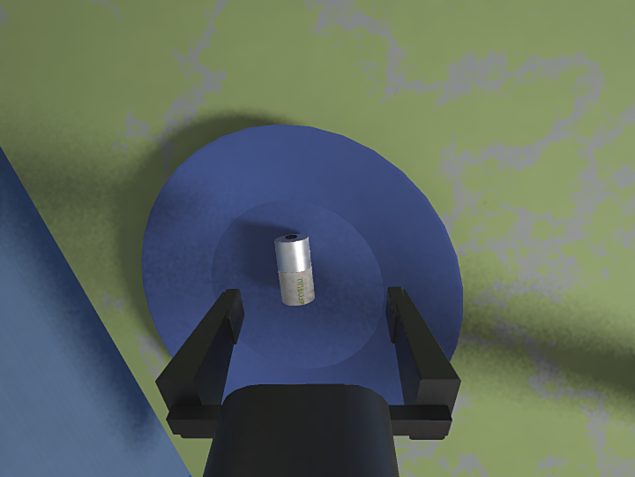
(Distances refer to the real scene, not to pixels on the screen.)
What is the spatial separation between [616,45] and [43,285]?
783 millimetres

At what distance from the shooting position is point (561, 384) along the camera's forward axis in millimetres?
260

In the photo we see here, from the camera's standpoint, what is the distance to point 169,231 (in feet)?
0.950

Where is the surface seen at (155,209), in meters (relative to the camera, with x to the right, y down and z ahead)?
(-0.130, -0.023, 0.280)

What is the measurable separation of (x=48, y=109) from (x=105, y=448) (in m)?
0.565

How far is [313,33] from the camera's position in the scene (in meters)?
0.240

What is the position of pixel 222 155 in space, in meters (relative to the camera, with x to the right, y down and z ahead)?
(-0.070, -0.061, 0.258)

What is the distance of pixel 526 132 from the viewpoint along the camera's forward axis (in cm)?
22.4

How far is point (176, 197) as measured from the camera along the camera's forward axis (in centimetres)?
27.7

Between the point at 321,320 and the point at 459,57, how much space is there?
0.703ft

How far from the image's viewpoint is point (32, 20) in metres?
0.291

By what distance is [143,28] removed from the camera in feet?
0.882

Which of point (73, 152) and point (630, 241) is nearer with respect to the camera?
point (630, 241)

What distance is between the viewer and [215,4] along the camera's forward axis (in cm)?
25.1

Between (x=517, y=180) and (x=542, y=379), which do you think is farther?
(x=542, y=379)

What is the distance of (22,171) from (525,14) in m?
0.432

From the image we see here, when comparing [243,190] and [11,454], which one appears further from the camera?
[11,454]
